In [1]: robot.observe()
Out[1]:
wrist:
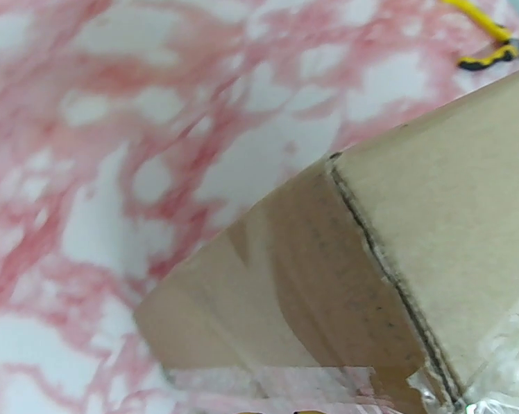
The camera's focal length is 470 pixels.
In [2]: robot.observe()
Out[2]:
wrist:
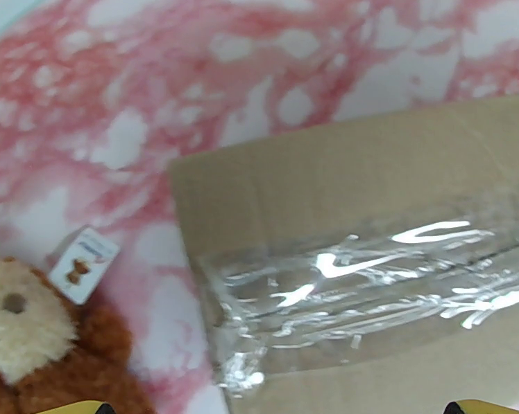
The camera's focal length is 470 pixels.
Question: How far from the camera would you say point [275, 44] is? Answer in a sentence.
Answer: The z-distance from the camera to point [275, 44] is 364mm.

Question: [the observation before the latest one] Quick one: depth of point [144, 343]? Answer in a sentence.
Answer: Point [144, 343] has a depth from the camera of 282mm.

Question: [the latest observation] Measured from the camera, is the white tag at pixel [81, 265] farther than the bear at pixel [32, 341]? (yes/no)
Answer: yes

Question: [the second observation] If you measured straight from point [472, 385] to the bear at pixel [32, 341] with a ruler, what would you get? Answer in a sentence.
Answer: The distance from point [472, 385] to the bear at pixel [32, 341] is 231mm.

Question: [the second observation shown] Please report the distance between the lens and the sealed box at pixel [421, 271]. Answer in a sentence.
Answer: The estimated depth of the sealed box at pixel [421, 271] from the camera is 175mm.

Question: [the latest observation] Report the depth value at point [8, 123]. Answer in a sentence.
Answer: Looking through the camera, point [8, 123] is about 353mm away.

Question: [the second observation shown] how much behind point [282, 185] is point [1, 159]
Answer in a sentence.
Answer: Relative to point [282, 185], point [1, 159] is further back by 170mm.

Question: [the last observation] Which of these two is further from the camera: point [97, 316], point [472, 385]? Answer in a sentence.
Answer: When point [97, 316] and point [472, 385] are compared by camera distance, the farther is point [97, 316].

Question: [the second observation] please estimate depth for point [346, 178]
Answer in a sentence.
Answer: The estimated depth of point [346, 178] from the camera is 179mm.

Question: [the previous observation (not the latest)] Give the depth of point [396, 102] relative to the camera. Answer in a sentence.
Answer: The distance from the camera to point [396, 102] is 383mm.

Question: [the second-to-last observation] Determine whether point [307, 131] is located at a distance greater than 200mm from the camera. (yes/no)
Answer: yes

